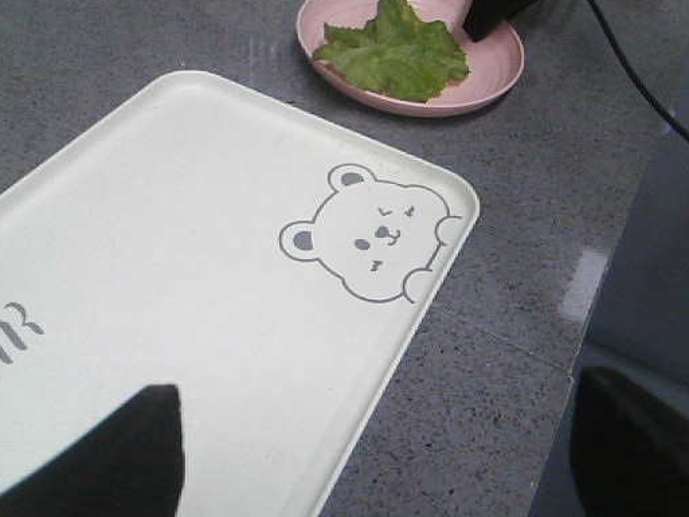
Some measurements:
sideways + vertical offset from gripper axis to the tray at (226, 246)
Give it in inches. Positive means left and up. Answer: (3.5, -3.2)
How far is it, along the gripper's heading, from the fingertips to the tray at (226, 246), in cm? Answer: 29.5
